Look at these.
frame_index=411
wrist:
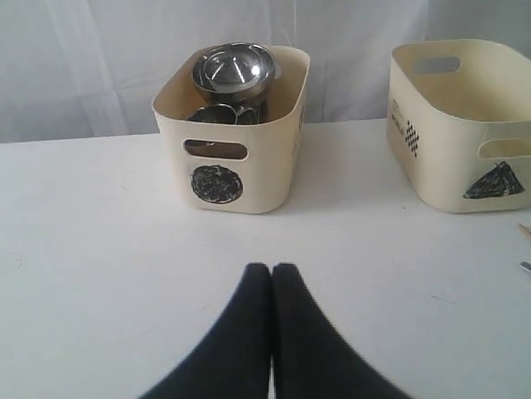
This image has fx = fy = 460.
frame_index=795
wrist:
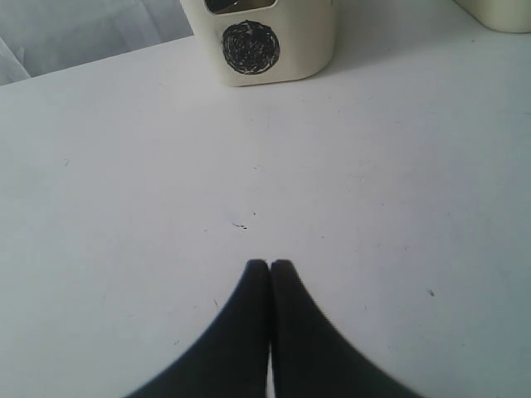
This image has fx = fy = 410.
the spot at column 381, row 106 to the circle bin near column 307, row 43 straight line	10.9 cm
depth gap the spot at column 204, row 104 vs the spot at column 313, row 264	21.8 cm
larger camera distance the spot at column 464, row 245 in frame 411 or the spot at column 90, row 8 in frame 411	The spot at column 90, row 8 in frame 411
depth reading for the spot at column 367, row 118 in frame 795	39.9 cm
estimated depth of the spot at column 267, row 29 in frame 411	74.8 cm
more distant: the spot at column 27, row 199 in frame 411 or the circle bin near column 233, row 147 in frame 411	The spot at column 27, row 199 in frame 411
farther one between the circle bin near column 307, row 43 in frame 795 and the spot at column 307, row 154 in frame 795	The circle bin near column 307, row 43 in frame 795
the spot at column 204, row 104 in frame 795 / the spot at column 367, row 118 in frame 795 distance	20.3 cm
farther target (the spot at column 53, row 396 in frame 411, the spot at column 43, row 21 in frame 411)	The spot at column 43, row 21 in frame 411
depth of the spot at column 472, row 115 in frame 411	69.8 cm
